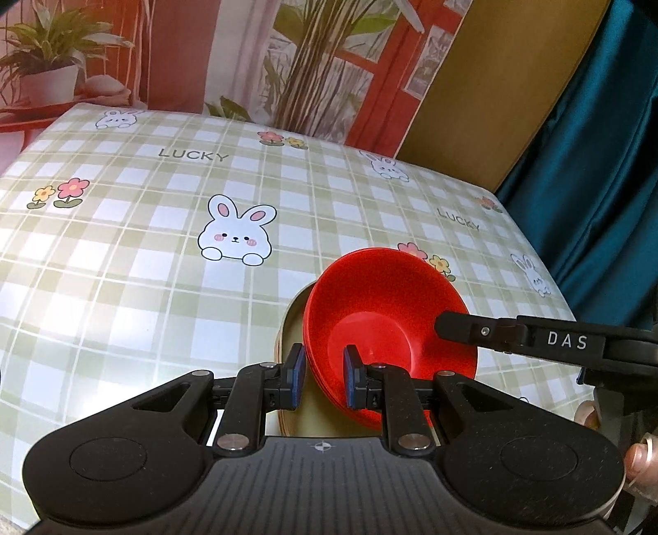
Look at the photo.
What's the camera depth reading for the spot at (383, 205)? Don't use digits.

Thirty-nine centimetres.

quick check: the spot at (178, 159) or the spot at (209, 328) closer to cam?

The spot at (209, 328).

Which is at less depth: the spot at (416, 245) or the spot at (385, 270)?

The spot at (385, 270).

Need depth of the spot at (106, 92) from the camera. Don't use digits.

Thirty-six centimetres.

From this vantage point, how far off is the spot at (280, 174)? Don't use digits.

Thirty-six centimetres.

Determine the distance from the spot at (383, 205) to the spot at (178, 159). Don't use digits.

Twenty-seven centimetres.

